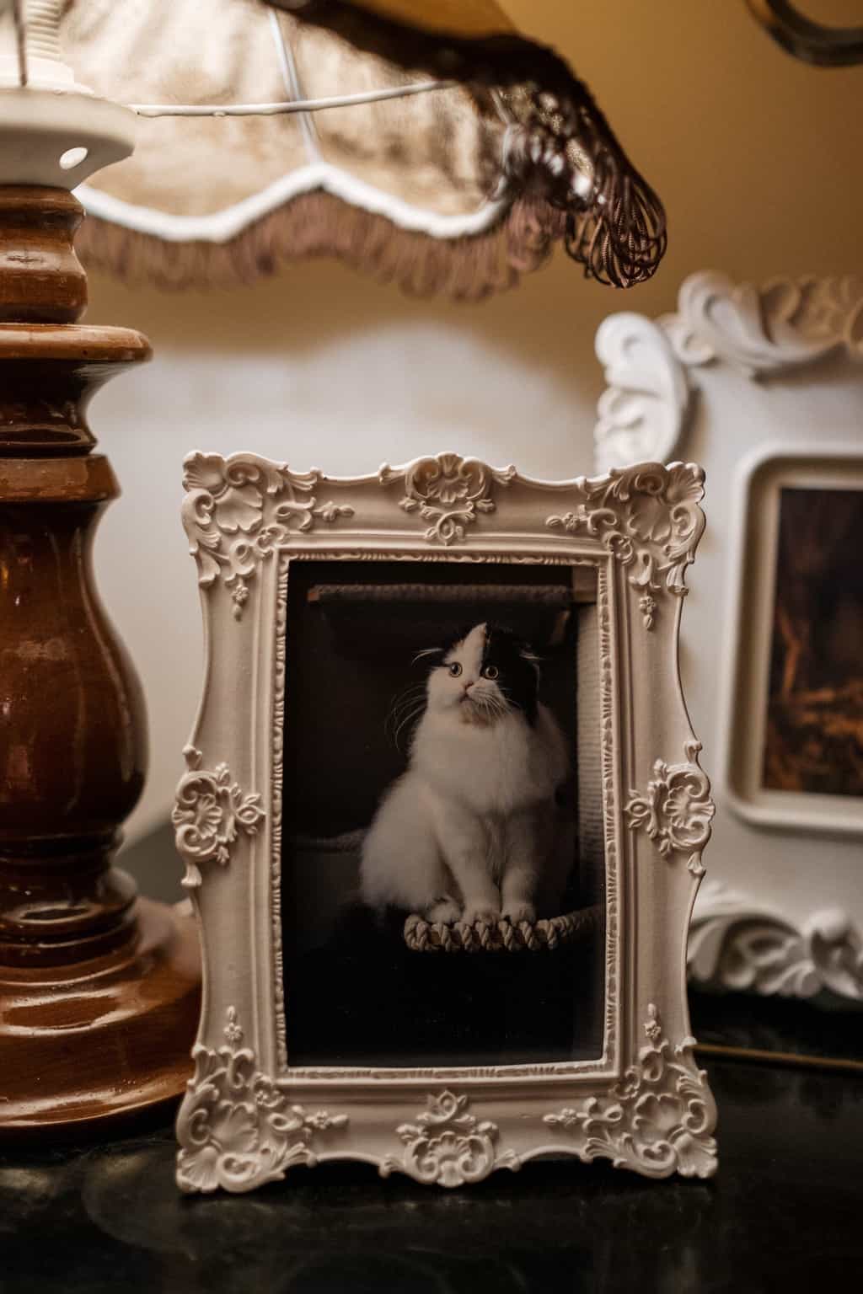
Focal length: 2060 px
Prompt: the camera and the spot at (x=19, y=842) less than 100cm apart?
Response: yes

Prompt: please estimate depth for the ornate white picture frame located at (x=246, y=826)
Answer in a sentence.
Response: In camera coordinates, the ornate white picture frame located at (x=246, y=826) has a depth of 58.7cm.

Prompt: Could you work out the distance between the framed cat photograph located at (x=442, y=820) and the ornate white picture frame located at (x=246, y=826)? Answer in a sentence.
Response: Taking depth into account, the framed cat photograph located at (x=442, y=820) and the ornate white picture frame located at (x=246, y=826) are 5.6cm apart.

Prompt: Tell me how far into the scene the framed cat photograph sits, measured from the camera. Answer in a sentence.
Response: Relative to the camera, the framed cat photograph sits at a depth of 58.8cm.

Prompt: Compute the depth of the spot at (x=825, y=554) in camera coordinates. Answer in a sentence.
Response: The range from the camera to the spot at (x=825, y=554) is 69.3cm.

Prompt: From the camera's point of view, which is nearer: the spot at (x=423, y=681) or the spot at (x=760, y=583)? Answer in a sentence.
Response: In this photo, of the spot at (x=423, y=681) and the spot at (x=760, y=583), the one closer to the camera is the spot at (x=423, y=681).

Prompt: How much distance lies between the spot at (x=825, y=554) and the spot at (x=760, y=583), point to point? Answer in a sentence.
Response: In the real scene, the spot at (x=825, y=554) and the spot at (x=760, y=583) are separated by 2.4cm, point to point.

Prompt: Length of the straight line joining the spot at (x=19, y=842) and the spot at (x=423, y=681)? Answer in a sentence.
Response: From the spot at (x=19, y=842) to the spot at (x=423, y=681) it is 13.3cm.

